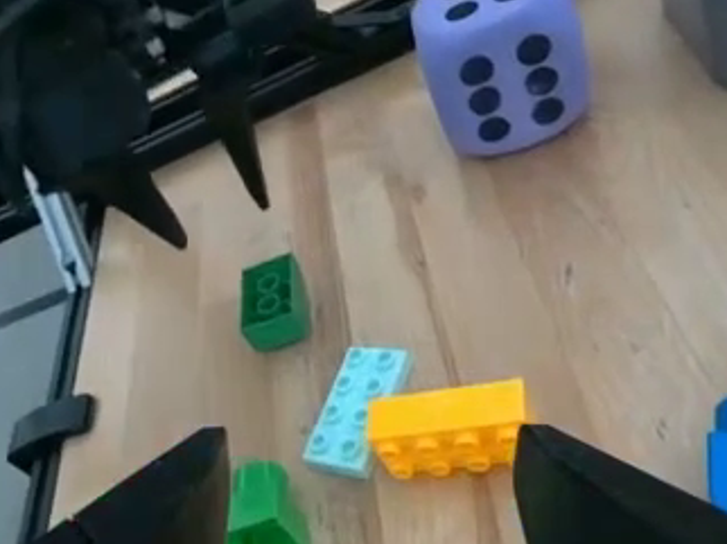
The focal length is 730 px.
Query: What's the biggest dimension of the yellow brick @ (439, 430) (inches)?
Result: approximately 2.4 in
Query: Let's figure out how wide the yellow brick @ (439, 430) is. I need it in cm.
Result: approximately 3.2 cm
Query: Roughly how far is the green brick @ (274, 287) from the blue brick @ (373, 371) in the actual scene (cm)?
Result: approximately 8.1 cm
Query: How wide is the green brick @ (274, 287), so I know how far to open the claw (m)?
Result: approximately 0.037 m
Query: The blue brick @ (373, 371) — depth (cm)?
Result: approximately 34.5 cm
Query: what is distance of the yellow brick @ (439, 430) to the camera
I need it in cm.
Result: approximately 28.5 cm
